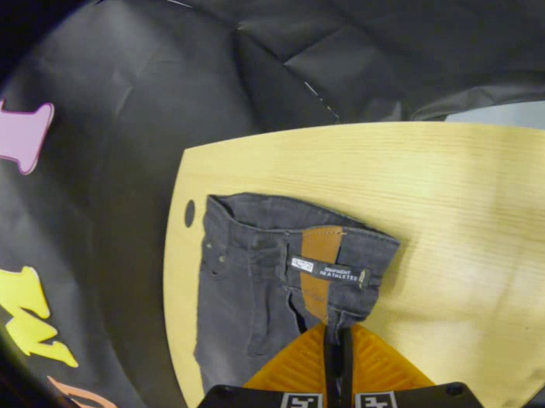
**Is the spot at [262, 255] at a shallower depth than the spot at [343, 304]?**
no

**Tell me if the spot at [488, 118] is nearer to the camera than 280 mm.**
no

**How far does the camera sit from the spot at [329, 152] in millimeters?**
229 mm

